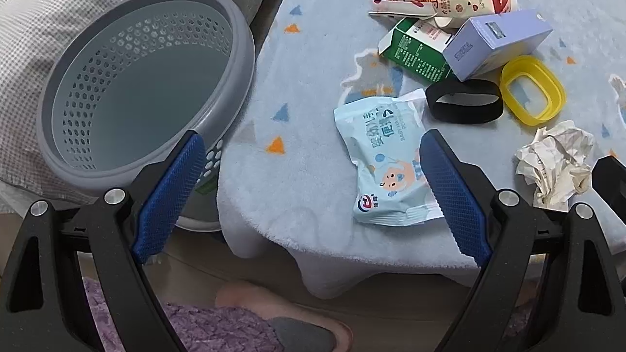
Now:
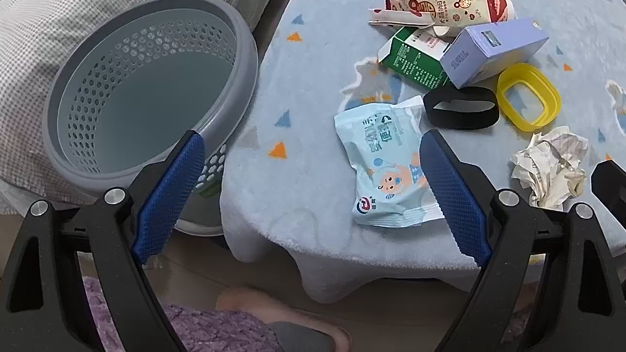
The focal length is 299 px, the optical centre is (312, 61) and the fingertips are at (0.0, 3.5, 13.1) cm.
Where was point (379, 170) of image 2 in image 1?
[380, 166]
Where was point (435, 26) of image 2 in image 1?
[436, 17]
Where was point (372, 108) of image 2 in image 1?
[373, 102]
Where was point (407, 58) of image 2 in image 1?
[409, 50]
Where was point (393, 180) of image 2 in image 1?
[395, 176]
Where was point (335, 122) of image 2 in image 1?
[334, 116]
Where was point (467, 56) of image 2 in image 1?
[471, 47]
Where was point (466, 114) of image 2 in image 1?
[469, 107]
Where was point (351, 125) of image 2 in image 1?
[351, 119]
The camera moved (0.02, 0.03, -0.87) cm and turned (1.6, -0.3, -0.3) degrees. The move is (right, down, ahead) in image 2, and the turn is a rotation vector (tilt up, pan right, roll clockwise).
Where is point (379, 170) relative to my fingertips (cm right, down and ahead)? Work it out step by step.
In image 1: (380, 166)
Lens distortion: small
With the camera's turn undone = (380, 166) rotated by (-1.6, 0.3, 0.3) degrees = (382, 176)
Disparity in y = 176 − 170 = 6 px, too small to triangulate
Depth ≈ 19.4 cm
Right of the camera ≈ 4.6 cm
Down from the camera ≈ 7.5 cm
From the fingertips = (right, down, depth) − fingertips = (4.6, 7.5, 19.4) − (0.0, 3.5, 13.1) = (4.6, 4.0, 6.3) cm
Would closing now pinch that exact spot? no
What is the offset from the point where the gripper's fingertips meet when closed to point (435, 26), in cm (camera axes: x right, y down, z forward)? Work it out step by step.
In image 1: (436, 17)
Lens distortion: small
With the camera's turn undone = (436, 17) rotated by (-1.6, 0.3, 0.3) degrees = (438, 26)
Disparity in x = 438 − 435 = 3 px, too small to triangulate
Depth ≈ 27.6 cm
Right of the camera ≈ 12.1 cm
Down from the camera ≈ -3.5 cm
From the fingertips = (right, down, depth) − fingertips = (12.1, -3.5, 27.6) − (0.0, 3.5, 13.1) = (12.1, -7.0, 14.5) cm
Would closing now pinch that exact spot? no
